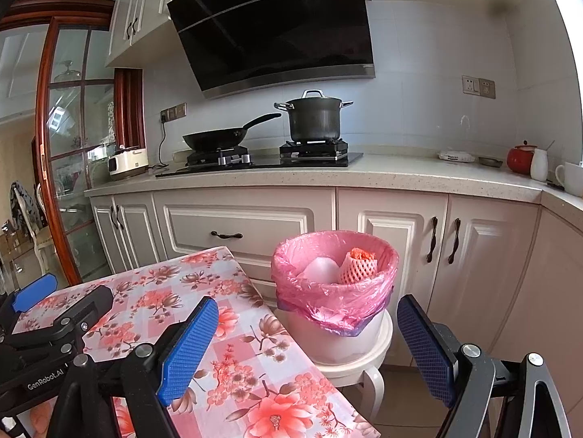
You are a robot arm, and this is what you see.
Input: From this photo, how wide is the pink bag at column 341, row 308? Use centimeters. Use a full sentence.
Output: The width of the pink bag at column 341, row 308 is 22.3 cm.
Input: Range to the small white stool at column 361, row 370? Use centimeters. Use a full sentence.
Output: The small white stool at column 361, row 370 has a depth from the camera of 48.0 cm.
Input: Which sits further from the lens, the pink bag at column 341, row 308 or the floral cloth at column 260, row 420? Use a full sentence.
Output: Between the floral cloth at column 260, row 420 and the pink bag at column 341, row 308, the greater distance from the camera belongs to the pink bag.
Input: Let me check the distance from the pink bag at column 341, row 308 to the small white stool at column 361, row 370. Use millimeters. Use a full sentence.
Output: Going straight from the pink bag at column 341, row 308 to the small white stool at column 361, row 370 covers 209 mm.
